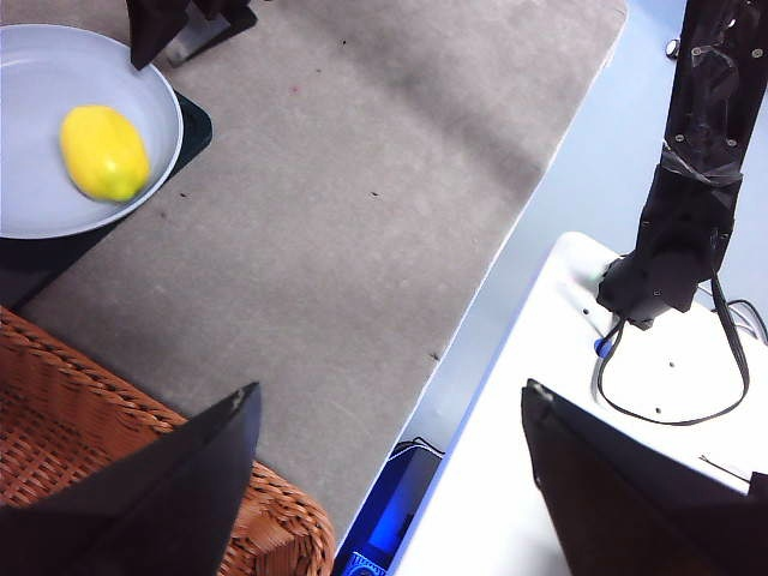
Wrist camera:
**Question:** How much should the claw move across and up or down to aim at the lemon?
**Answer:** 8.3in to the left, 1.1in up.

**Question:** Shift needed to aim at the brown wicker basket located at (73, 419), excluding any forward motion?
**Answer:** 8.0in to the left, 5.1in down.

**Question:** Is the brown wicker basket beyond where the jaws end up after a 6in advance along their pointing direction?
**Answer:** Yes.

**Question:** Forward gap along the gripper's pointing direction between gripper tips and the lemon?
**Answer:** About 11.5in.

